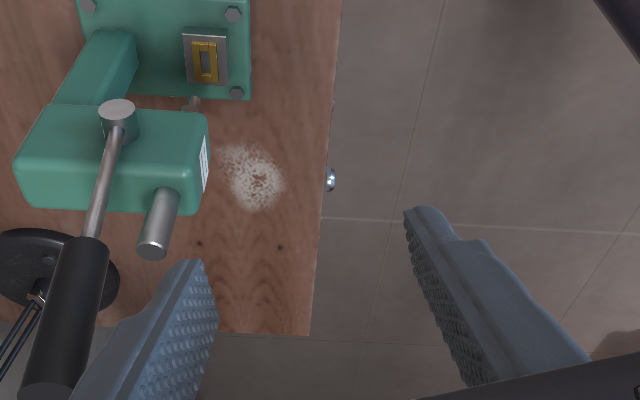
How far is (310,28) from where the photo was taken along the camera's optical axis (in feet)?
1.563

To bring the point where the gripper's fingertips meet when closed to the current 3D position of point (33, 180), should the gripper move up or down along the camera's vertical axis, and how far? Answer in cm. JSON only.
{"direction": "up", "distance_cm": 3.4}

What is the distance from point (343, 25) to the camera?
139.2 centimetres

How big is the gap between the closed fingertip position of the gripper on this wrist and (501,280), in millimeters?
78

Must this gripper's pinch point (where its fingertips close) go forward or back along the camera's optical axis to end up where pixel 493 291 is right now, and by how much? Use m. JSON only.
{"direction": "back", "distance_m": 0.069}

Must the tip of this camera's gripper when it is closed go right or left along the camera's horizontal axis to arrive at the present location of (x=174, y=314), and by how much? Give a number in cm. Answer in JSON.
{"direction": "left", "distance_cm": 3.5}

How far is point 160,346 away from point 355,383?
9.085 ft

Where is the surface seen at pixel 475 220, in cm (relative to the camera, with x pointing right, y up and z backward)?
(53.0, -7.0, -189.7)

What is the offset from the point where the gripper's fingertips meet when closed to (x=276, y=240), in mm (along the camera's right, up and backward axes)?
(-49, -27, -491)

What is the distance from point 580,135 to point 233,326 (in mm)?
1265

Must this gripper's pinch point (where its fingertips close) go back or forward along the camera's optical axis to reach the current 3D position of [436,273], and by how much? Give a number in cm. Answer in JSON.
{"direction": "back", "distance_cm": 5.2}

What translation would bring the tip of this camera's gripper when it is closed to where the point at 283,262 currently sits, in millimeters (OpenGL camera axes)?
(-43, -57, -521)

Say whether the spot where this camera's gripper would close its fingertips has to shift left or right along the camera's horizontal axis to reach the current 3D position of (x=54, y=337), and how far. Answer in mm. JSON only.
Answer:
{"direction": "left", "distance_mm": 100}

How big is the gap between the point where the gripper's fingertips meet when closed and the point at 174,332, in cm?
5.6

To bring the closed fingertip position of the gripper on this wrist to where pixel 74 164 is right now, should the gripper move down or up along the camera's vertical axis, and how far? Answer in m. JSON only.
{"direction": "up", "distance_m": 0.044}

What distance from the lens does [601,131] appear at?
1620 millimetres

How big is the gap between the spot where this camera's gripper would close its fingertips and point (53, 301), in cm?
11.9

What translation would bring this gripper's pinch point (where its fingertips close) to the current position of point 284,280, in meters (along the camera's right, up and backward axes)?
(-0.043, -0.084, -0.549)

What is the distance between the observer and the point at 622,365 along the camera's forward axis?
69 millimetres

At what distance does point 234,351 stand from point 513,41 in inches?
70.92
